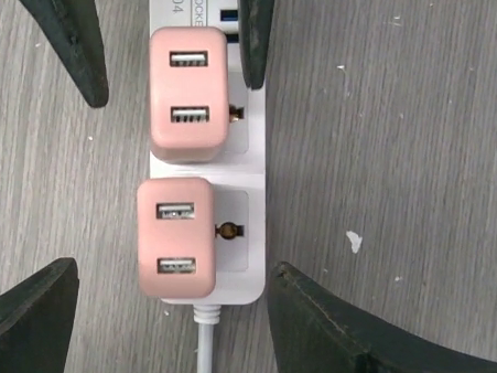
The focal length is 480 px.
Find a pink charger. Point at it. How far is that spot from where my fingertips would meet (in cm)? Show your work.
Where the fingertips would meet: at (168, 271), depth ≈ 14.9 cm
Pink charger: at (188, 70), depth ≈ 15.3 cm
Ahead = object depth - fingertip depth = 15.3 - 14.9 = 0.4 cm
Right of the fingertips ≈ 0.6 cm
Down from the fingertips ≈ -6.4 cm
Straight-line distance = √(ahead² + right² + down²) = √(0.4² + 0.6² + (-6.4)²) = 6.4 cm
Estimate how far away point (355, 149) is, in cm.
22.6
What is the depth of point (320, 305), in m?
0.103
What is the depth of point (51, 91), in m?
0.234
